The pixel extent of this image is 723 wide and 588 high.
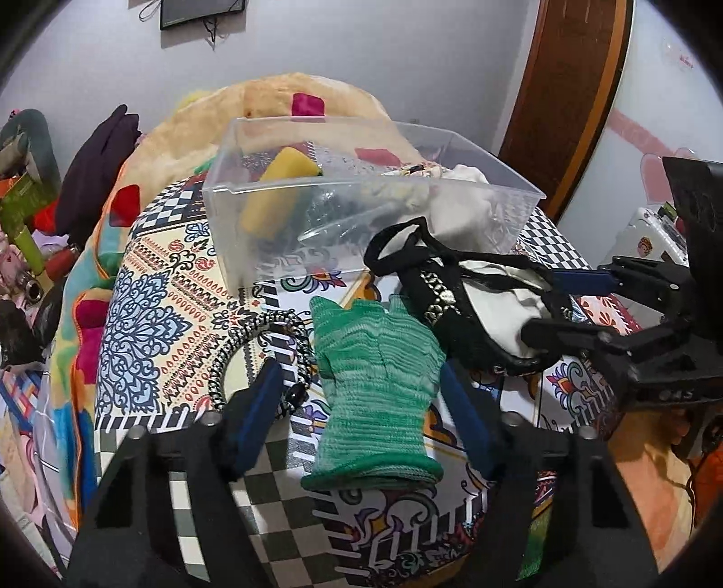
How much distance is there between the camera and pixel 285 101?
1.710ft

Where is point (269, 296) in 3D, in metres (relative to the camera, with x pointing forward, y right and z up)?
(0.173, -0.060, -0.003)

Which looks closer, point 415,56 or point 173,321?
point 173,321

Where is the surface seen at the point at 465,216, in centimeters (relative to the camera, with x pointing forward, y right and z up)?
(18.8, 7.5, 5.5)

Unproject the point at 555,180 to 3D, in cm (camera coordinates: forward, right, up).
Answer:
(149.1, 136.0, 78.3)

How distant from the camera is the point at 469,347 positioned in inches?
5.44

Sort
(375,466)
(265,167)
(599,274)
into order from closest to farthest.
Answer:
1. (375,466)
2. (599,274)
3. (265,167)

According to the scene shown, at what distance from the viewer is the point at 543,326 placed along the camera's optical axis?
122mm

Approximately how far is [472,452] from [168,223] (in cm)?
28.1

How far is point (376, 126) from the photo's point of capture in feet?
0.858

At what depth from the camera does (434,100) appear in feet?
4.779

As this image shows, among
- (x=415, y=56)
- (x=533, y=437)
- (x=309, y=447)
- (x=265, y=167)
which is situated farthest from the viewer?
(x=415, y=56)

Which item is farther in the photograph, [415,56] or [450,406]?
[415,56]

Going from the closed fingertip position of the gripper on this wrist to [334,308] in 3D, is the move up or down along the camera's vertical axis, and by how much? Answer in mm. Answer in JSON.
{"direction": "up", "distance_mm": 26}

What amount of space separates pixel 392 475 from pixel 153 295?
186 mm

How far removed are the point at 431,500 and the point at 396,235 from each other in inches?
6.11

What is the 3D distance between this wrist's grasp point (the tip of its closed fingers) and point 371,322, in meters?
0.022

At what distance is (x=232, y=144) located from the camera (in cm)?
18.4

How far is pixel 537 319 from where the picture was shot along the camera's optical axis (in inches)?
5.00

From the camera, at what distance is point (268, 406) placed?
0.284ft

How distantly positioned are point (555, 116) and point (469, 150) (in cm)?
190.6

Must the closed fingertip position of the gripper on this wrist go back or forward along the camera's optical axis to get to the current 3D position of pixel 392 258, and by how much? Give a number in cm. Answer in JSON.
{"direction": "forward", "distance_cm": 2.7}

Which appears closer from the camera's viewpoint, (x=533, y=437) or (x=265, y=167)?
(x=533, y=437)

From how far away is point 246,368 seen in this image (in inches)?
5.42

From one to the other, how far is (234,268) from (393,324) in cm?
9.9

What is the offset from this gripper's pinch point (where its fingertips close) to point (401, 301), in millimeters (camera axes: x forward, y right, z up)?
(29, 23, 29)
